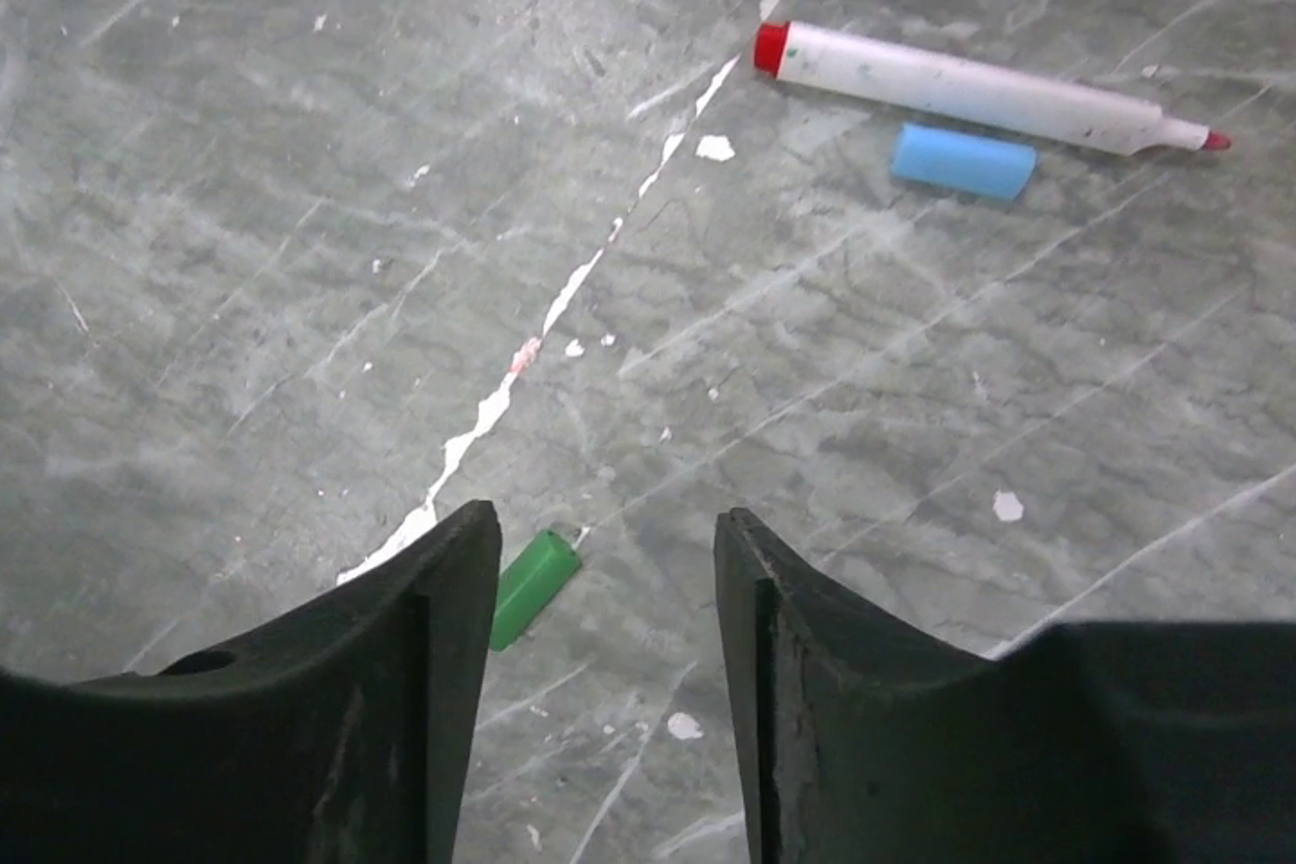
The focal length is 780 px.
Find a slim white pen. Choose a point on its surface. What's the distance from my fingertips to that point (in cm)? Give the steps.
Where the fingertips would meet: at (606, 527), depth ≈ 14.9 cm
Slim white pen: at (890, 72), depth ≈ 18.1 cm
Ahead = object depth − fingertip depth = 18.1 − 14.9 = 3.2 cm
Right of the fingertips ≈ 6.5 cm
Down from the fingertips ≈ -10.2 cm
Distance = √(ahead² + right² + down²) = √(3.2² + 6.5² + (-10.2)²) = 12.5 cm
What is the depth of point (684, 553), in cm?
19.1
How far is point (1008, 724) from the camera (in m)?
0.040
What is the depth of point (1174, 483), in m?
0.185
